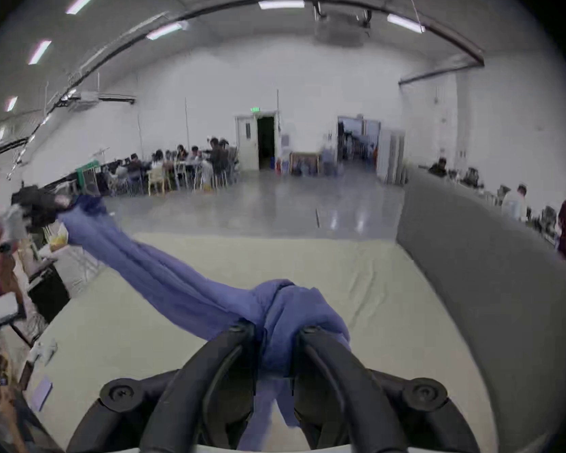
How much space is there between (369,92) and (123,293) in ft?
26.26

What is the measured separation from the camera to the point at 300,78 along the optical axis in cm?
541.8

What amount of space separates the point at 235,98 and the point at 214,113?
0.96m

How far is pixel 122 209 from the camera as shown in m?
3.67

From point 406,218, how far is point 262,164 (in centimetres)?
685.7

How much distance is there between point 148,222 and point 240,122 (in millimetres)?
5055

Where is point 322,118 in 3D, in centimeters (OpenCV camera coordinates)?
(141.6, -379.7, 604.2)

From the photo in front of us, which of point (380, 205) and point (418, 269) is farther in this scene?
point (380, 205)

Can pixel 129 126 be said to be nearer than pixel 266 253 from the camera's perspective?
No

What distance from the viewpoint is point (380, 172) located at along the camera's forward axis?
6237mm

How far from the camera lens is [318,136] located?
633.7 cm

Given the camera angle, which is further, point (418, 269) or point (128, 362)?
point (418, 269)

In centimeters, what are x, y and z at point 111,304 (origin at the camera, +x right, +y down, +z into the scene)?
(-82.7, 36.2, 63.0)

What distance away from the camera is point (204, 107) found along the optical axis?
5.89 metres

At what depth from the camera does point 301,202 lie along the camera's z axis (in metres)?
3.64

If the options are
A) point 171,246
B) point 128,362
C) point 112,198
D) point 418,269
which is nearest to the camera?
point 128,362

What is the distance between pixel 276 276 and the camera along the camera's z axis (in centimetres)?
89.7

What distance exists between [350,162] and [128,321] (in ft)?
27.18

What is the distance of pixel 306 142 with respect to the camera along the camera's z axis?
6.46 metres

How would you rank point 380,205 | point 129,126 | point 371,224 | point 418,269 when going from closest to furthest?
1. point 418,269
2. point 371,224
3. point 380,205
4. point 129,126

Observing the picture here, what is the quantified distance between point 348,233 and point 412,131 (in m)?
6.51

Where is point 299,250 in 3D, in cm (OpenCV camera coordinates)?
(9.5, 14.0, 111.5)

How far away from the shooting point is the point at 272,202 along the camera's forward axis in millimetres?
3636
